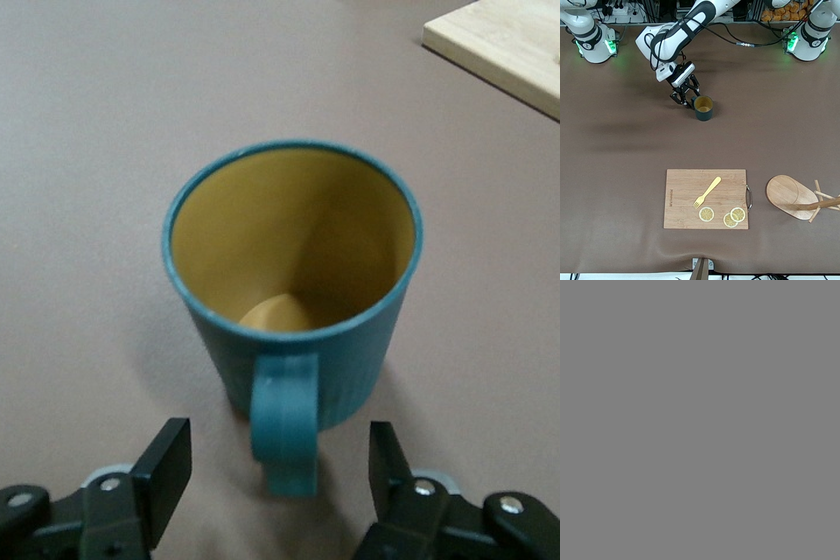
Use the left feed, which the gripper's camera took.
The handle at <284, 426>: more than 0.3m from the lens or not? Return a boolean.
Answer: False
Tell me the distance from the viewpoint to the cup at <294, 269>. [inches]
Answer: 8.7in
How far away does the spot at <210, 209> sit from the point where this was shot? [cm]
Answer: 16.6cm
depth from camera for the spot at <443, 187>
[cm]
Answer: 28.1cm
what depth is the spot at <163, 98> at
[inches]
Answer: 14.0in
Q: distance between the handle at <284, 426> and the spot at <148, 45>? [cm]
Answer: 40.0cm
